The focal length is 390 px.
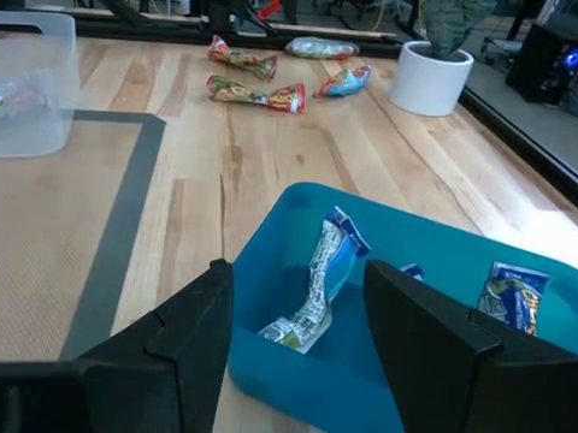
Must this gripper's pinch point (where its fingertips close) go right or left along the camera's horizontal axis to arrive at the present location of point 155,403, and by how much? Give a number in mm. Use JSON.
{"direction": "left", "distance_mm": 22}

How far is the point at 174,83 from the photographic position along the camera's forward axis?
0.529m

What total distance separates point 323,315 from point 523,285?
0.375 feet

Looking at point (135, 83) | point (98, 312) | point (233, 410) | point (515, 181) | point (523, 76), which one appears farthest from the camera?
point (523, 76)

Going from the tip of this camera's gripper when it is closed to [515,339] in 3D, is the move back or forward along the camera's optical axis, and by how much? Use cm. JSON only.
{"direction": "back", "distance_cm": 4.4}

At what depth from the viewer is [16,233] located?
0.279 m

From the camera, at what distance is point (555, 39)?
9.815ft

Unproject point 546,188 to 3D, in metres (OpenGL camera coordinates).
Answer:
(0.278, 0.031, -0.436)

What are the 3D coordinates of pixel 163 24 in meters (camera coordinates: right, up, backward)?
(-0.222, 0.338, -0.675)

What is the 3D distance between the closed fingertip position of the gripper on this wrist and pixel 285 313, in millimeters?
156

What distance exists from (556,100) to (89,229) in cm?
382.7

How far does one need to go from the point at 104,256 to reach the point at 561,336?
29.2 cm

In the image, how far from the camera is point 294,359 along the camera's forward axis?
6.82 inches

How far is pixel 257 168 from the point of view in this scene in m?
0.391

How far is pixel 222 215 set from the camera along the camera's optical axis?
0.328 m

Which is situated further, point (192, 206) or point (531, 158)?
point (531, 158)

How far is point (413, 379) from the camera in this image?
80mm

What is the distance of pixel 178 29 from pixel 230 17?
0.092m

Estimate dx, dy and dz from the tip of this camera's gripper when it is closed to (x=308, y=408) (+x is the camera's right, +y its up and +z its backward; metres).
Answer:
(0.005, -0.077, -0.084)

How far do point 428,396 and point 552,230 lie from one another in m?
0.373

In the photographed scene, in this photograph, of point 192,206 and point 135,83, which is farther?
point 135,83

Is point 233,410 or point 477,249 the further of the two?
point 477,249

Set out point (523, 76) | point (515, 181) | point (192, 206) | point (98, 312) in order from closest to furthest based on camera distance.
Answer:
point (98, 312), point (192, 206), point (515, 181), point (523, 76)

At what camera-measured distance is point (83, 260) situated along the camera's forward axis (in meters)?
0.270

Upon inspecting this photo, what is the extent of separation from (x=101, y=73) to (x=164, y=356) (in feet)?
1.862

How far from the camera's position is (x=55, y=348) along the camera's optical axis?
0.217 meters

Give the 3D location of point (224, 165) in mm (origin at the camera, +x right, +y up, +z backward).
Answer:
(-65, 51, -388)
